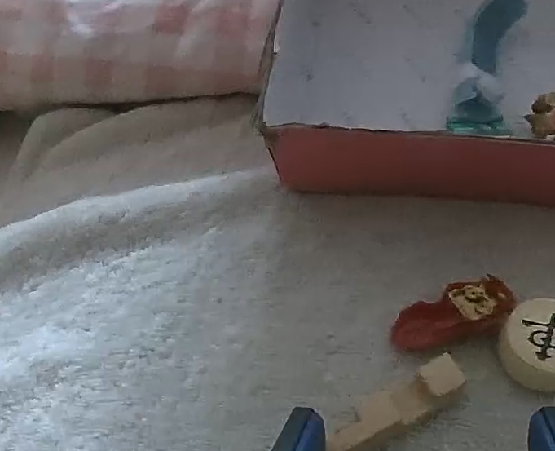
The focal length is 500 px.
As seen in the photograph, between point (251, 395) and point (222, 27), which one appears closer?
point (251, 395)

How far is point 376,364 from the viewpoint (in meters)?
0.151

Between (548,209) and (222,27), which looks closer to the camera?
(548,209)

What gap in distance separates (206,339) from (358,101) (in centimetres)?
12.4

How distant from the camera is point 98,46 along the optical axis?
256mm

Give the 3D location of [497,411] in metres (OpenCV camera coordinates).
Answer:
(0.065, 0.056, 0.132)

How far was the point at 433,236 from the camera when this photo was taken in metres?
0.184

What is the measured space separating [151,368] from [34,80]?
19.6 cm

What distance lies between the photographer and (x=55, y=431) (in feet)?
0.500

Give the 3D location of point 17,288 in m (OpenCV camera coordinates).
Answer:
(-0.118, 0.023, 0.201)

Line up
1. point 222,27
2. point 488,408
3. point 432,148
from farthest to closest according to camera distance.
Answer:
point 222,27 > point 432,148 > point 488,408

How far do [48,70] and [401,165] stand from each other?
212 millimetres

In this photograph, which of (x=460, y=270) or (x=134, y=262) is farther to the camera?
(x=134, y=262)

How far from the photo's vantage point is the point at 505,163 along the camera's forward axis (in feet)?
0.535

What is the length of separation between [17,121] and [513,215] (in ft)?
0.974

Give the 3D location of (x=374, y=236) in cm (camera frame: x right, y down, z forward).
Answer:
(3.7, 0.4, 18.8)

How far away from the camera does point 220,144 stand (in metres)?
0.245

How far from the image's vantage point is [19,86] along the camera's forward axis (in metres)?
0.268

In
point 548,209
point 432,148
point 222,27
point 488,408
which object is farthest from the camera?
point 222,27

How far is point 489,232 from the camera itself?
0.593ft

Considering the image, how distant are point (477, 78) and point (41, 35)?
0.787ft

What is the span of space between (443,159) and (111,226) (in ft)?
0.460

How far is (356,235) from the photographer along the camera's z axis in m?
0.190
